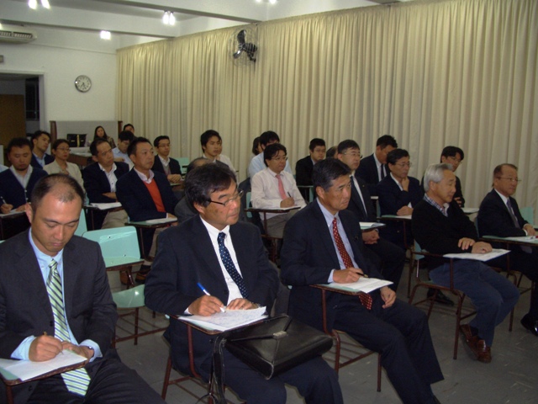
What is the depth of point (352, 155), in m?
4.289
